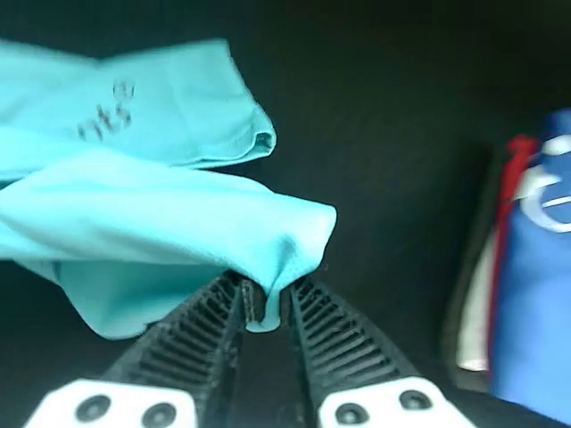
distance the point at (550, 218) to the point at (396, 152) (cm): 9.7
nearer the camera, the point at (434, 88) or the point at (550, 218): point at (550, 218)
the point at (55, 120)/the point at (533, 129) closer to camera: point at (55, 120)
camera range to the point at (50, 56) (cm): 25.1
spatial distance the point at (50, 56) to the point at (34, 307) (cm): 15.5
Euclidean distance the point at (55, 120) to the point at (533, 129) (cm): 30.5
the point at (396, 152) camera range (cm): 26.9
